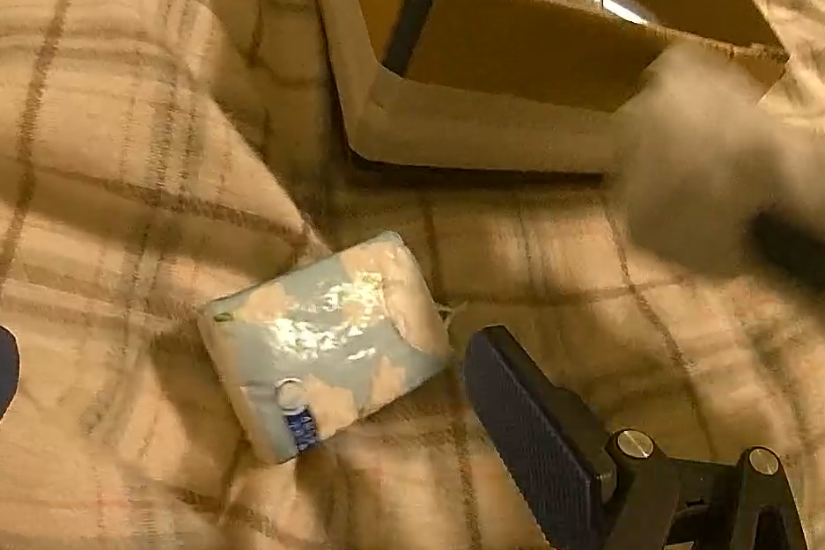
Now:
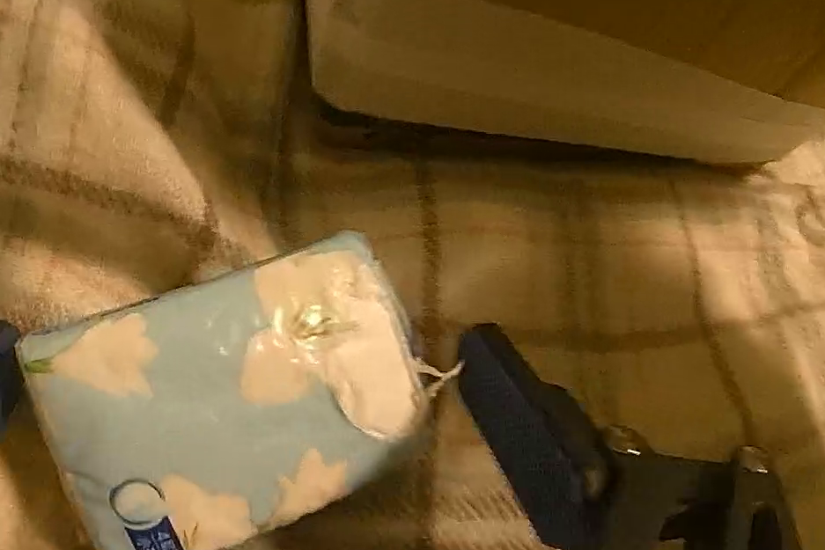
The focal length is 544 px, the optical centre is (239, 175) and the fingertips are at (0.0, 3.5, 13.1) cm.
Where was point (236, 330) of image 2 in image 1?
[335, 287]
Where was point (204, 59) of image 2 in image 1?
[276, 131]
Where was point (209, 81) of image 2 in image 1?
[280, 146]
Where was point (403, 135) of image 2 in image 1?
[409, 174]
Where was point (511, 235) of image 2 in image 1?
[486, 236]
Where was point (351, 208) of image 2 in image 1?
[377, 224]
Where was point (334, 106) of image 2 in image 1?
[364, 158]
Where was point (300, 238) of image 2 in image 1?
[347, 245]
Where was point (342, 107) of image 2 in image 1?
[369, 158]
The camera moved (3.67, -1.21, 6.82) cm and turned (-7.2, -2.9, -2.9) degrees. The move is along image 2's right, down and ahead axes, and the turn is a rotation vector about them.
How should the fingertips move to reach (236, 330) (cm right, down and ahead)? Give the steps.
Match in image 1: (335, 287)
Lens distortion: small
Without the rotation = (335, 287) rotated by (7.2, 2.9, 2.9) degrees = (358, 223)
Shift in x = 358 - 236 = 122 px
Pixels from centre = 358 - 239 = 119 px
Depth = (focal length * move right - pixels from centre * move ahead) / shift = (544 * 3.67 - 119 * 6.82) / 122 = (1996.48 - 811.58) / 122 = 1184.9 / 122 = 9.7 cm
Right of the camera = (x - centre x) * depth / focal length = (236 - 239) * 9.7 / 544 = -0.1 cm
Down from the camera = (y - centre y) * depth / focal length = (330 - 175) * 9.7 / 544 = 2.8 cm
From the fingertips = (right, down, depth) - fingertips = (-0.1, 2.8, 9.7) - (0.0, 3.5, 13.1) = (-0.1, -0.7, -3.4) cm
Would closing now pinch that exact spot? maybe
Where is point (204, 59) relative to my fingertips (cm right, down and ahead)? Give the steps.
Match in image 1: (276, 131)
Lens distortion: small
Without the rotation = (276, 131) rotated by (7.2, 2.9, 2.9) degrees = (309, 63)
Shift in x = 309 - 204 = 105 px
Pixels from centre = 309 - 239 = 70 px
Depth = (focal length * move right - pixels from centre * move ahead) / shift = (544 * 3.67 - 70 * 6.82) / 105 = (1996.48 - 477.4) / 105 = 1519.08 / 105 = 14.5 cm
Right of the camera = (x - centre x) * depth / focal length = (204 - 239) * 14.5 / 544 = -0.9 cm
Down from the camera = (y - centre y) * depth / focal length = (59 - 175) * 14.5 / 544 = -3.1 cm
From the fingertips = (right, down, depth) - fingertips = (-0.9, -3.1, 14.5) - (0.0, 3.5, 13.1) = (-0.9, -6.6, 1.4) cm
Would closing now pinch that exact spot? no
